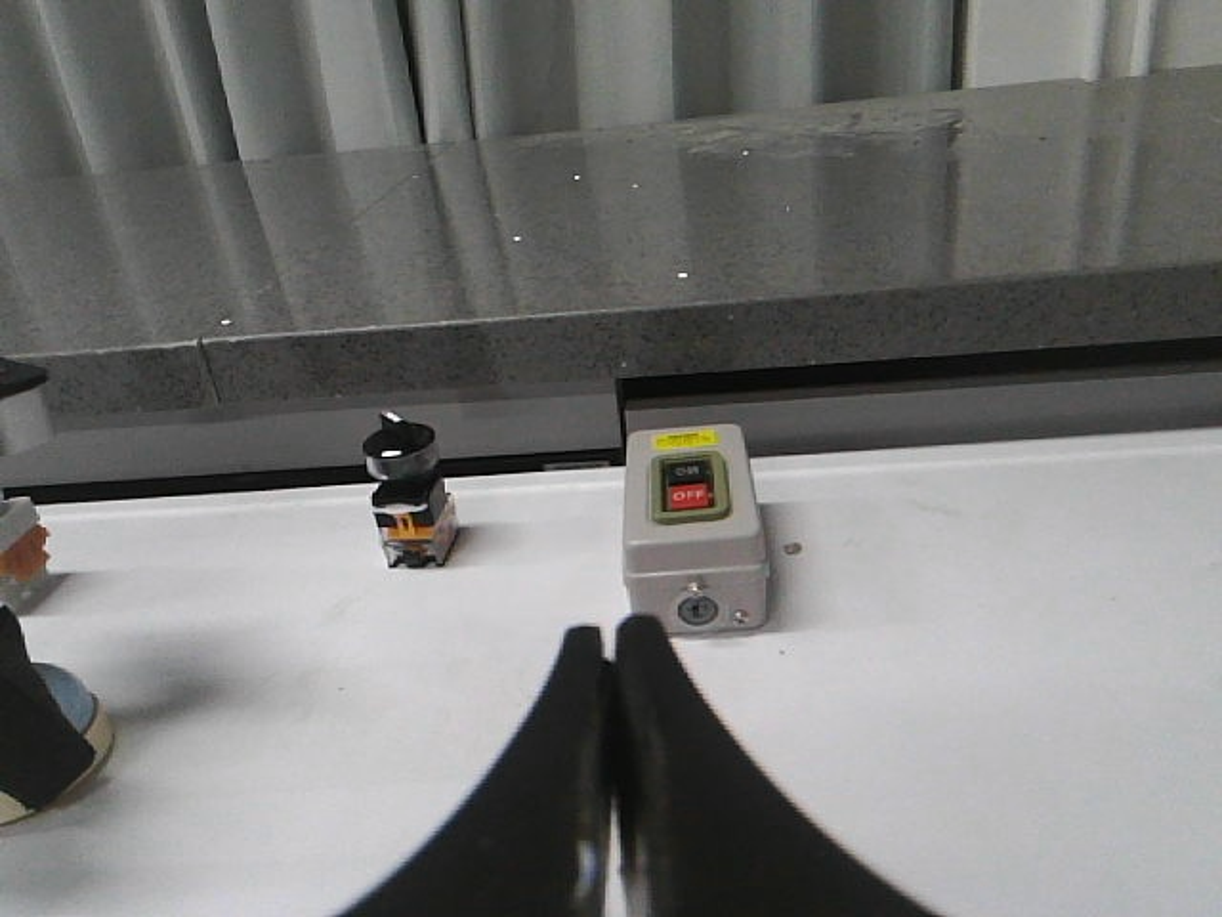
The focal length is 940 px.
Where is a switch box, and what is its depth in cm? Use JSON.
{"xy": [694, 530], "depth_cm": 37.8}
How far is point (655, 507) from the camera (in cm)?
39.4
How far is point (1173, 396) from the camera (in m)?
0.499
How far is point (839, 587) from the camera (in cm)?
41.5
